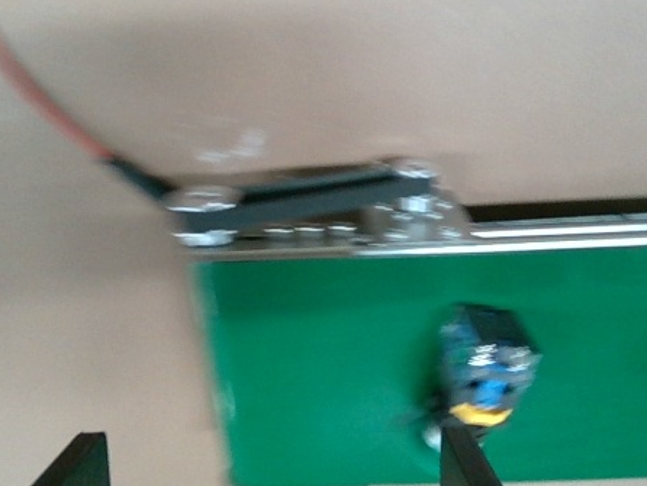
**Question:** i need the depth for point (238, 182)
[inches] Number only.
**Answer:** 12.2

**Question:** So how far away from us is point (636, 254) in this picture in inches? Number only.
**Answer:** 10.0

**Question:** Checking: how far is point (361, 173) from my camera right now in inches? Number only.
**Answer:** 11.0

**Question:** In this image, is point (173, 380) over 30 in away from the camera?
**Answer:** no

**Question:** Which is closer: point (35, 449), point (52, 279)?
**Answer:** point (52, 279)

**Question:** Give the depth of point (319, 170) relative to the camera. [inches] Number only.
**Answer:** 12.1

